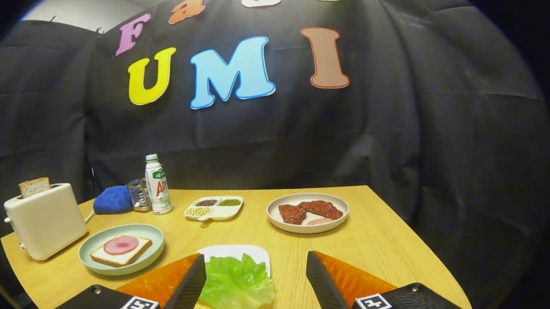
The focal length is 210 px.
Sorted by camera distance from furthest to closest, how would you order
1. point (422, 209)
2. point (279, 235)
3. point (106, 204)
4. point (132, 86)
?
point (132, 86), point (422, 209), point (106, 204), point (279, 235)

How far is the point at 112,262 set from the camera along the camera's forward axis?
0.745ft

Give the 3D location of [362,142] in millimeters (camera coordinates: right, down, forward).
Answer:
(327, -56, 723)

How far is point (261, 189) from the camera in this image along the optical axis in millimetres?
784

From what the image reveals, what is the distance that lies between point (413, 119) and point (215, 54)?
84.5cm

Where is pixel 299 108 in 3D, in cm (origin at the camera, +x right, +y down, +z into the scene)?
(8.9, -19.2, 72.4)

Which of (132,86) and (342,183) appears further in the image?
(132,86)

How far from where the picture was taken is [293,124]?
2.409 ft

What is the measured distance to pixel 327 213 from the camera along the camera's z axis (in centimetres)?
46.4

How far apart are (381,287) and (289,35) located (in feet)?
2.876

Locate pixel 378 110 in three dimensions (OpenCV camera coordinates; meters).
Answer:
(0.388, -0.199, 0.693)

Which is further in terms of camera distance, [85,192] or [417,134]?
[85,192]

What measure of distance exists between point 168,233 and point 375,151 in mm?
747

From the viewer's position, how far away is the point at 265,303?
0.196 meters

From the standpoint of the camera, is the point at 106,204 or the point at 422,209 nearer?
the point at 106,204

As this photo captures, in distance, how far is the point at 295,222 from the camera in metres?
0.430

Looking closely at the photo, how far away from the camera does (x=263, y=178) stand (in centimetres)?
77.4

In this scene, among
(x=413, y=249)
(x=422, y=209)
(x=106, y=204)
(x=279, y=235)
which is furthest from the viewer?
(x=422, y=209)

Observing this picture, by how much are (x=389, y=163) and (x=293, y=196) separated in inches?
16.75

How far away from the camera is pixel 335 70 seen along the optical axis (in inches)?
27.15

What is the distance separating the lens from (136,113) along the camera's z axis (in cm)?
82.8

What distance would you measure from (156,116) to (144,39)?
592mm

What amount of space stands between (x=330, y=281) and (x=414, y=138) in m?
0.793
